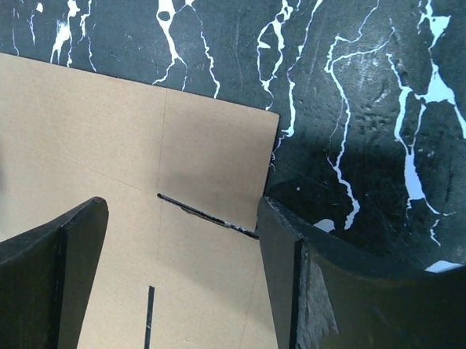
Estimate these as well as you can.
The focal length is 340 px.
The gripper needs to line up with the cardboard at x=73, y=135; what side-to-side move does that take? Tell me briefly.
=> 70 millimeters to the left, roughly.
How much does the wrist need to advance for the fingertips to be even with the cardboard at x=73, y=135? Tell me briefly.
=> 72 millimeters forward.
